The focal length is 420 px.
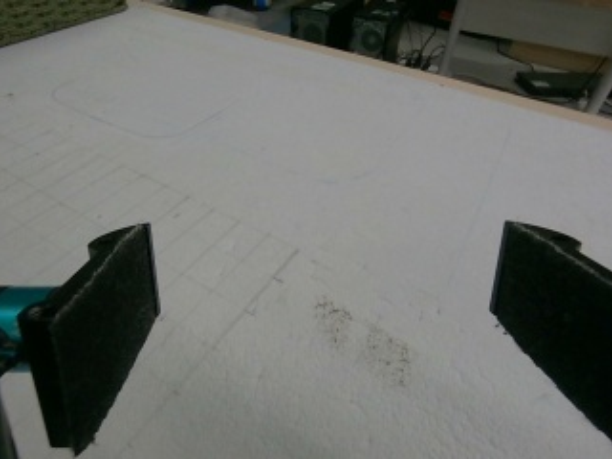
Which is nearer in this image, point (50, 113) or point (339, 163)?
point (339, 163)

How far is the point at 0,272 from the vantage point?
19.6 centimetres

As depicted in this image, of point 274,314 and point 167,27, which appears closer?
point 274,314

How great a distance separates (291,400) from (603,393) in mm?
114

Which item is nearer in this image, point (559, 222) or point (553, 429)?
point (553, 429)

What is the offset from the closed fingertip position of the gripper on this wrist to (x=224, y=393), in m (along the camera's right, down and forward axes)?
(-0.034, 0.058, 0.050)

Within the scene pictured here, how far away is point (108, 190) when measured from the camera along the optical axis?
24.9 cm

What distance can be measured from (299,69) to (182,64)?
0.374 feet

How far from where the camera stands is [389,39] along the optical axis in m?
1.65

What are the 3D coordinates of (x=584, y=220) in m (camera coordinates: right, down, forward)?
(0.167, -0.005, 0.260)

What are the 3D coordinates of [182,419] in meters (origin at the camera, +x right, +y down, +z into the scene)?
(-0.046, 0.072, 0.153)

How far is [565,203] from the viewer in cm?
27.2

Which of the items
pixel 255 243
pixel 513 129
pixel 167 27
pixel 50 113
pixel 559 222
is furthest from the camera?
pixel 167 27

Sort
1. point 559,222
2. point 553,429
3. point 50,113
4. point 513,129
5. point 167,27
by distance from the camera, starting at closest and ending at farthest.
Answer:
1. point 553,429
2. point 559,222
3. point 50,113
4. point 513,129
5. point 167,27

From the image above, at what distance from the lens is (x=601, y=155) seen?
1.045 ft

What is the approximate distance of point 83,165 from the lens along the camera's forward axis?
26.6cm

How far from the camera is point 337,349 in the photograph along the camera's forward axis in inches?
7.16

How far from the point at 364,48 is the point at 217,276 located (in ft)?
5.44

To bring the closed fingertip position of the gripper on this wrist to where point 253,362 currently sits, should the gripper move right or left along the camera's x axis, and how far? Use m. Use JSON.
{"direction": "left", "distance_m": 0.024}

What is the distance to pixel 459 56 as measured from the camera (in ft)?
7.51

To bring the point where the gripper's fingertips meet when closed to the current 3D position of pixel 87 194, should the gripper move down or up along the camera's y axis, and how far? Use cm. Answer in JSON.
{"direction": "up", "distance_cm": 2.8}

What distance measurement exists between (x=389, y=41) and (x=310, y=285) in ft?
5.49

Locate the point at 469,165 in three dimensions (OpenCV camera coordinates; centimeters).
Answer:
(11.3, -4.5, 29.6)

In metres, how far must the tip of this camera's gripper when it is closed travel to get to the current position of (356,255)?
0.11

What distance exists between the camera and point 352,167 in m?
0.28

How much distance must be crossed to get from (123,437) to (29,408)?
1.55 inches

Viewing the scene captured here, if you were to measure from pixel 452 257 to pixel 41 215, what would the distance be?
231 millimetres
